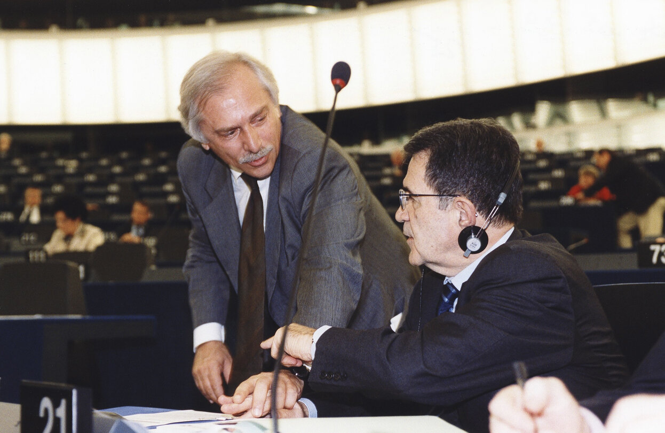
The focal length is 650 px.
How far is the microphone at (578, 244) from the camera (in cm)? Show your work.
Opposite edges: (567, 250), (588, 238)
Physical span parallel to the image plane ≈ 15.5 cm
Span in pixels = √((588 − 567)² + (250 − 238)²) = 24 px
Depth = focal length × physical span / span in pixels = 650 × 15.5 / 24 = 419.8 cm
